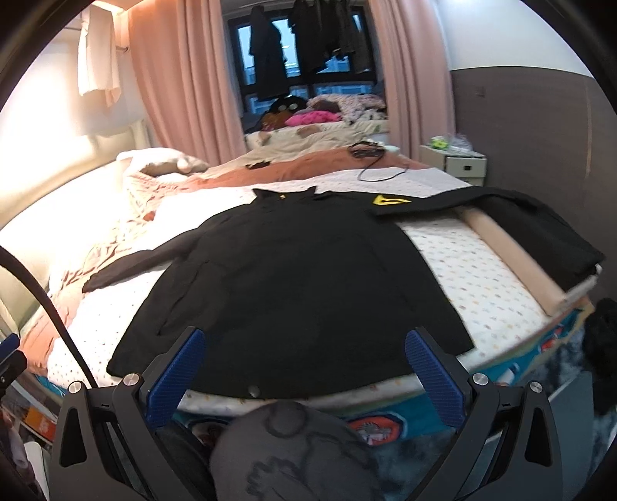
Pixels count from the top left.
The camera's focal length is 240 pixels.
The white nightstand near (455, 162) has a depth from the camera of 134 centimetres.
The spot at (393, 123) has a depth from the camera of 156 centimetres.
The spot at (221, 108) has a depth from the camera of 146 centimetres.
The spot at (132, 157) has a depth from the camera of 107 centimetres.
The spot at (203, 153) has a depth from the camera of 164 centimetres.
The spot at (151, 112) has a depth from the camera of 139 centimetres.
